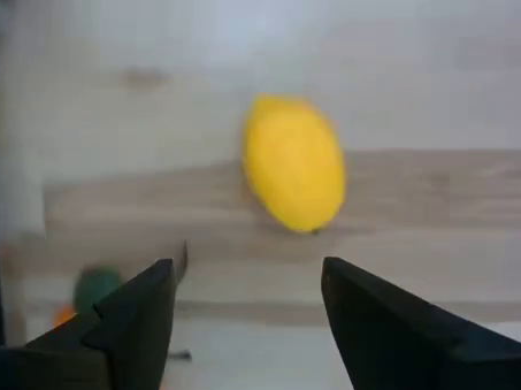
To bring the tool in line with the lemon, nudge it right.
Measured along the approach axis, the fingertips are short of the lemon by 7.6 cm.
